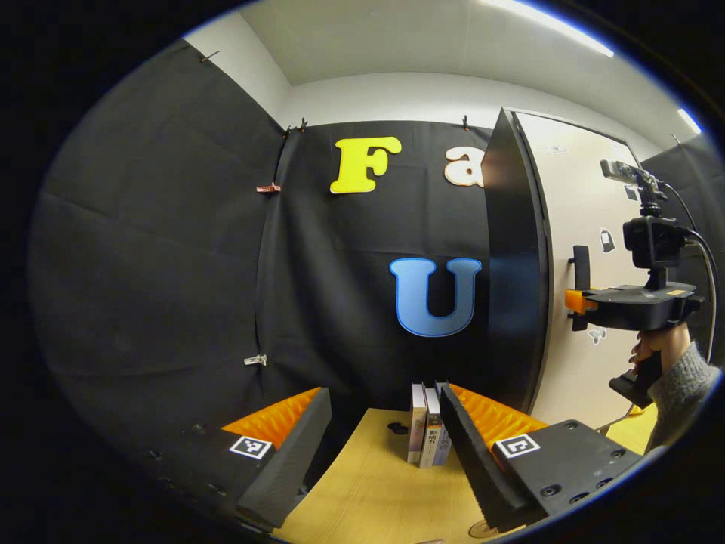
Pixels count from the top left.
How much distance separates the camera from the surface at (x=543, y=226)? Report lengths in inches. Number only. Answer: 12.5
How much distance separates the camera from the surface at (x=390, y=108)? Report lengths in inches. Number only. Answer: 39.9
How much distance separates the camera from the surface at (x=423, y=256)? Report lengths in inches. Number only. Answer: 32.5
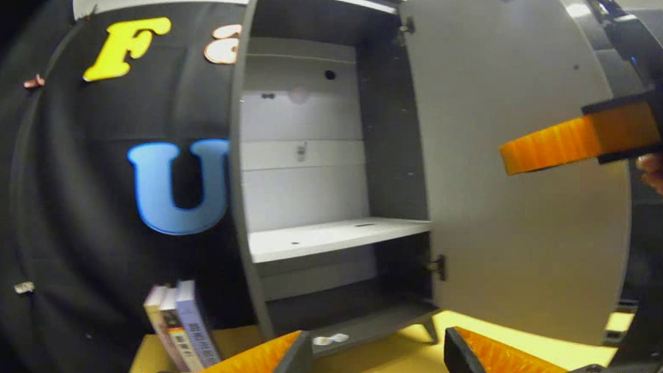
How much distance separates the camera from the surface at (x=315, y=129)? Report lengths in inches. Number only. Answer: 29.1
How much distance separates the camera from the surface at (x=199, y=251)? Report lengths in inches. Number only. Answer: 29.2
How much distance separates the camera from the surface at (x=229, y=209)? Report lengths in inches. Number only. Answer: 30.9
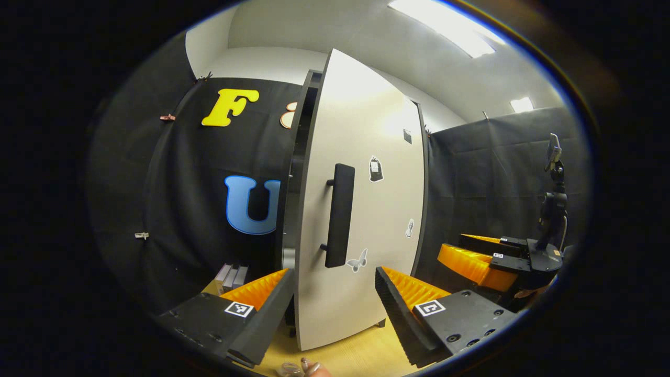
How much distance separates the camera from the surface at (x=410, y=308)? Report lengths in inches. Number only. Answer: 2.7
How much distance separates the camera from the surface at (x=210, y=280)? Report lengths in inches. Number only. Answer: 23.8
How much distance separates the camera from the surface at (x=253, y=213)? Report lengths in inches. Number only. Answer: 28.6
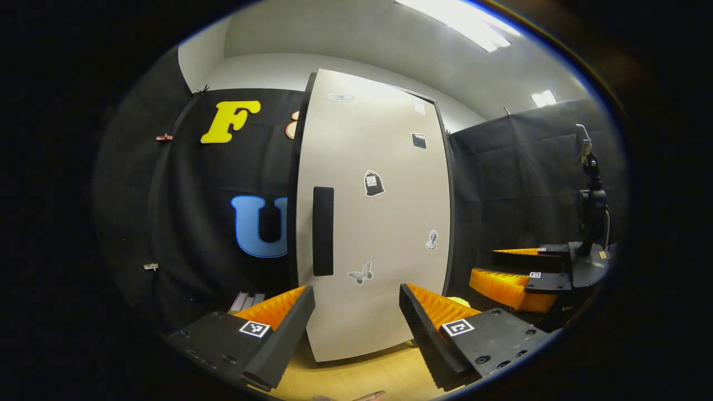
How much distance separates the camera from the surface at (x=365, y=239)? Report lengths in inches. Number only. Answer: 12.2
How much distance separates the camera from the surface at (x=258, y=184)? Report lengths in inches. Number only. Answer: 28.2
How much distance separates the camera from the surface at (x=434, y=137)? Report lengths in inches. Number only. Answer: 16.1
